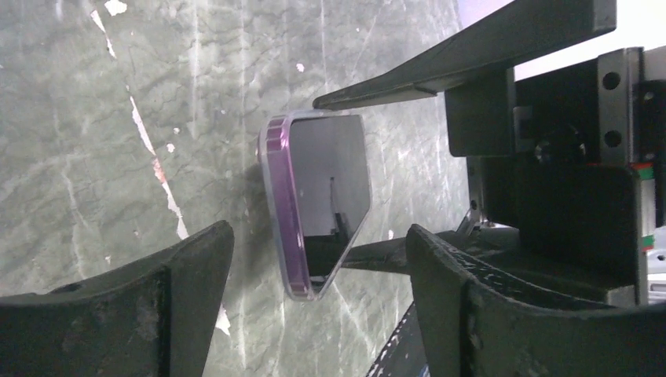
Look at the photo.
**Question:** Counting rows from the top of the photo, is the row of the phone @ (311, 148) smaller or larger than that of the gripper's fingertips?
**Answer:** Smaller.

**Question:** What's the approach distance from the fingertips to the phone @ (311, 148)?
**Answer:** 3.3 centimetres forward.

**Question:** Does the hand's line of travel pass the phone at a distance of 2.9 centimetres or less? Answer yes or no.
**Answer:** yes

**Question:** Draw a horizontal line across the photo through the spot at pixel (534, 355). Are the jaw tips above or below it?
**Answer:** Above.

